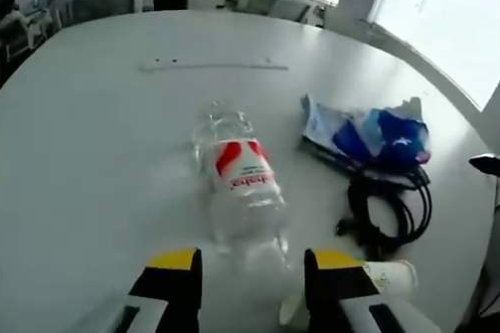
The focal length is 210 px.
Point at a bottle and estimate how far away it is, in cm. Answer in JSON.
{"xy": [248, 207], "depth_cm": 14.5}
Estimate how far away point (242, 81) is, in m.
0.348
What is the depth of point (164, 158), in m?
0.219
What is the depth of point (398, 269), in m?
0.115
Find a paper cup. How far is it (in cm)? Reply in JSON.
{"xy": [394, 278], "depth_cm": 10.9}
